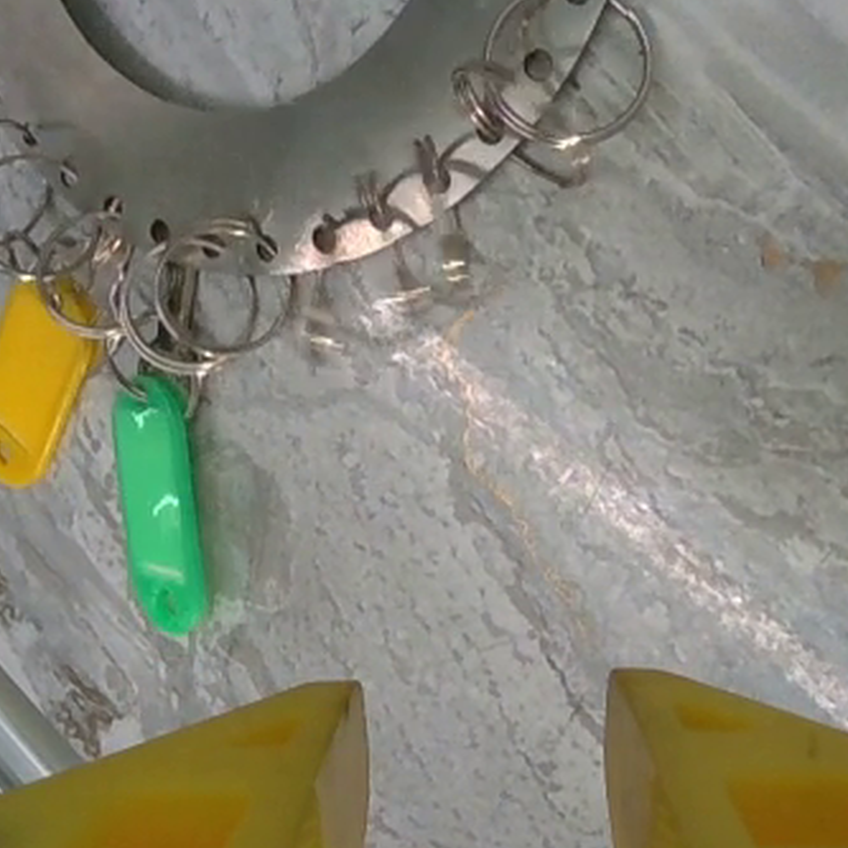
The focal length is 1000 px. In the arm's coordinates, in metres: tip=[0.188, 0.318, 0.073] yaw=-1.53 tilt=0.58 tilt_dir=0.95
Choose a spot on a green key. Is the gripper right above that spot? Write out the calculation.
Green key: pixel (164, 500)
Going straight down, the gripper lands at: (668, 555)
Offset right in the picture ~ -0.092 m
Offset up in the picture ~ 0.001 m
Picture right, in the arm's axes = (cos(yaw), sin(yaw)) = (cos(-1.53), sin(-1.53)) = (0.041, -0.999)
Picture up, in the arm's axes = (-sin(yaw), cos(yaw)) = (0.999, 0.041)
Move = offset right * picture right + offset up * picture up = -0.092 * (0.041, -0.999) + 0.001 * (0.999, 0.041) = (-0.003, 0.092) m
New position = tip + move = (0.188, 0.318) + (-0.003, 0.092) = (0.185, 0.410) m
Length of the move = sqrt((-0.003)**2 + 0.092**2) = 0.092 m
Lined up (within 0.02 m)? 0.092 >= 0.02, so no
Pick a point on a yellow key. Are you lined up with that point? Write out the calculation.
Yellow key: pixel (31, 385)
Going straight down, the gripper lands at: (668, 555)
Offset right in the picture ~ -0.126 m
Offset up in the picture ~ 0.020 m
Picture right, in the arm's axes = (cos(yaw), sin(yaw)) = (cos(-1.53), sin(-1.53)) = (0.041, -0.999)
Picture up, in the arm's axes = (-sin(yaw), cos(yaw)) = (0.999, 0.041)
Move = offset right * picture right + offset up * picture up = -0.126 * (0.041, -0.999) + 0.020 * (0.999, 0.041) = (0.015, 0.127) m
New position = tip + move = (0.188, 0.318) + (0.015, 0.127) = (0.203, 0.445) m
Length of the move = sqrt(0.015**2 + 0.127**2) = 0.128 m
Lined up (within 0.02 m)? 0.128 >= 0.02, so no
